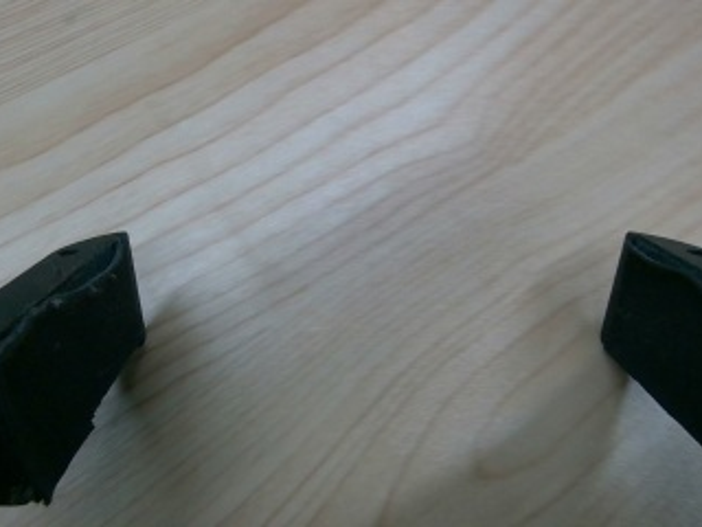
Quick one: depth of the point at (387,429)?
Depth: 8.9 cm.
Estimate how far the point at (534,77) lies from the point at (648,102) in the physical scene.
Around 2.9 cm.
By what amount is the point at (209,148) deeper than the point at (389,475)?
The point at (209,148) is farther by 2.6 cm.
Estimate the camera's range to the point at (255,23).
12.7 cm.
